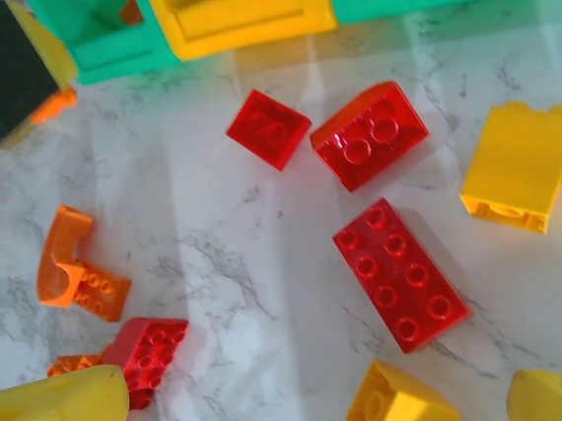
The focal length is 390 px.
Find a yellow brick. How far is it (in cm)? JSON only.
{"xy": [516, 175], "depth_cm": 14.2}
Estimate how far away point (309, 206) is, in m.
0.22
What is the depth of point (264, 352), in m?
0.21
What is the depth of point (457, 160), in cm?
18.5
